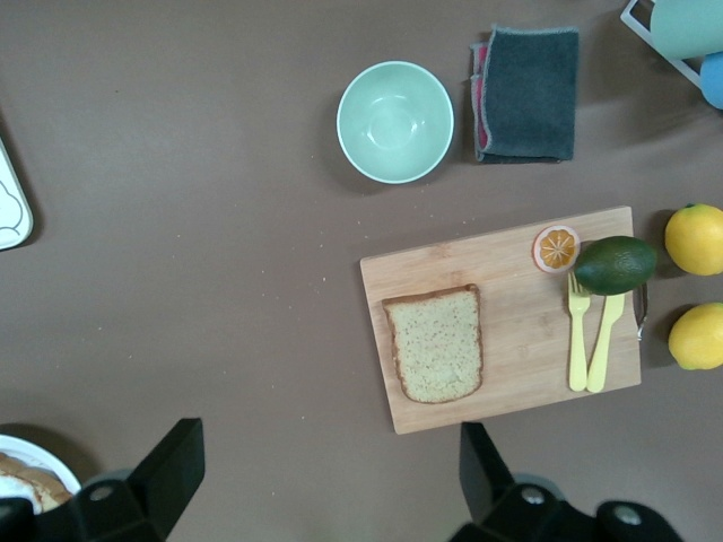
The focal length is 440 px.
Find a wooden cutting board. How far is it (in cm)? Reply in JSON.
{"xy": [523, 318], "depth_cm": 54.0}
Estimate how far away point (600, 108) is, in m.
0.498
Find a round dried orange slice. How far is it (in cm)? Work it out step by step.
Position in the image: (556, 248)
Edge pixels: (556, 225), (556, 272)
Size in pixels = 272 - 225 = 47 px
Real size ≈ 5.7 cm
Distance = focal length * real size / size in pixels = 440 * 5.7 / 47 = 53.4 cm
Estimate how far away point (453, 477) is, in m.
0.601
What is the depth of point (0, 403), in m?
0.554
